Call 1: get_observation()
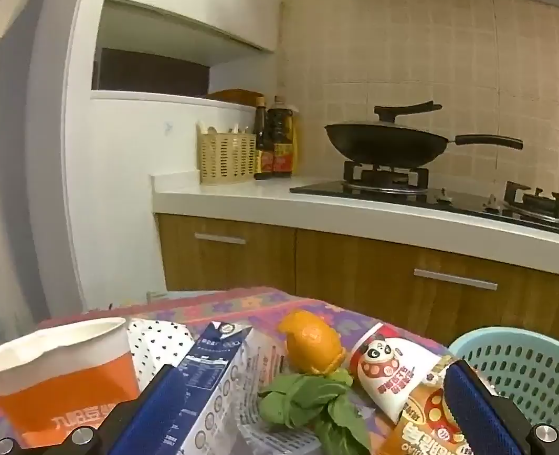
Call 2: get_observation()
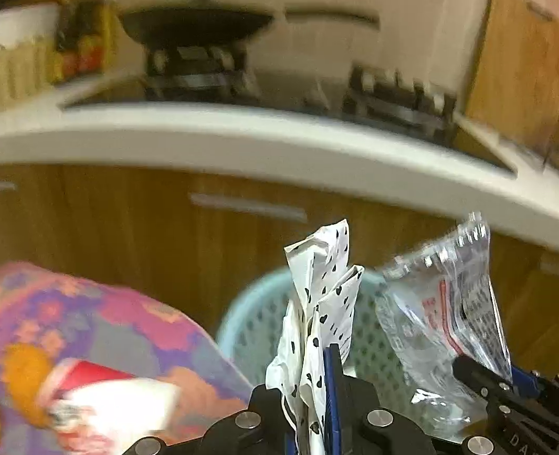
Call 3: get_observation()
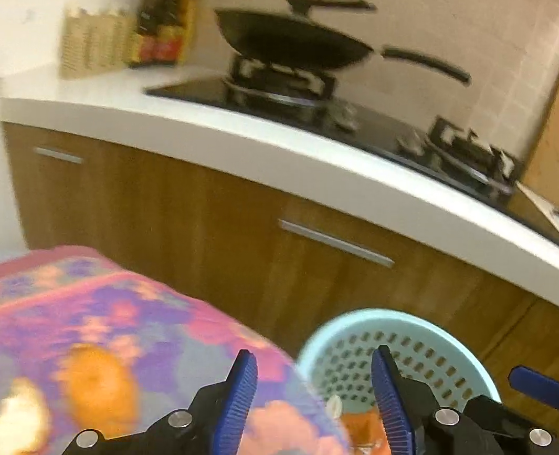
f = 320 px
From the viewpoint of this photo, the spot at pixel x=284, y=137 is 367 millimetres away.
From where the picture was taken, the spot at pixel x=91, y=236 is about 523 millimetres away.
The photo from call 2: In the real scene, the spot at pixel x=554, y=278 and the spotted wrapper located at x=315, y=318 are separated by 503 millimetres, point to point.
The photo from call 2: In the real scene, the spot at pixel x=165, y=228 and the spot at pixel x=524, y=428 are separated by 440 millimetres, point to point.
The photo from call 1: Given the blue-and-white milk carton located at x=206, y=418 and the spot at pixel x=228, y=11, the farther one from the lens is the spot at pixel x=228, y=11.
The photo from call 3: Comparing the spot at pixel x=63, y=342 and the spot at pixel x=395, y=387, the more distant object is the spot at pixel x=63, y=342.
